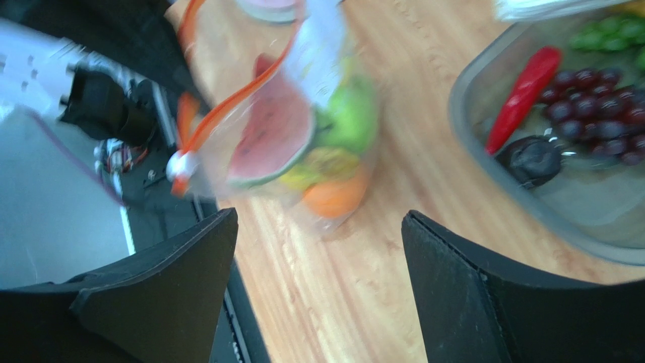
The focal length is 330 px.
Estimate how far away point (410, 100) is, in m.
0.441
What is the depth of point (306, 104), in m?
0.267
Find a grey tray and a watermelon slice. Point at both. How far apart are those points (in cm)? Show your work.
Grey tray: at (587, 204), depth: about 34.8 cm
Watermelon slice: at (278, 131), depth: about 26.6 cm
Difference across the image: about 33.1 cm
Depth difference = 34.8 - 26.6 = 8.2 cm
Distance = sqrt(difference across the image^2 + depth difference^2) = sqrt(33.1^2 + 8.2^2) = 34.1 cm
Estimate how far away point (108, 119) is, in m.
0.444
